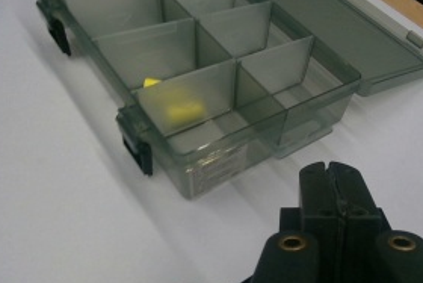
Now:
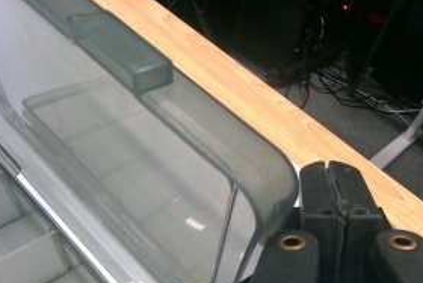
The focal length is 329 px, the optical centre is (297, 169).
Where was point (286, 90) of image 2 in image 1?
hidden
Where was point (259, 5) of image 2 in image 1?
out of view
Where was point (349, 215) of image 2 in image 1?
on the gripper
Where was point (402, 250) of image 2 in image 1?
on the gripper
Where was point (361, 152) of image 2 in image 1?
out of view
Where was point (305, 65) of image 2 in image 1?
hidden
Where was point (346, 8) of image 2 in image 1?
out of view
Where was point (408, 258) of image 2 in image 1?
on the gripper
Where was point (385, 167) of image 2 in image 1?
out of view
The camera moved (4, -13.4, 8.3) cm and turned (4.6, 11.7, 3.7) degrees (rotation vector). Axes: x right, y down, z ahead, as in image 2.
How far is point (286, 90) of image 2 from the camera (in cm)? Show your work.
Same point in image 1: hidden, so can't triangulate
Estimated depth ≈ 163.2 cm
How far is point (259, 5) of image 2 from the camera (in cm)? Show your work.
Same point in image 1: out of view, so can't triangulate
Estimated depth ≈ 136.0 cm
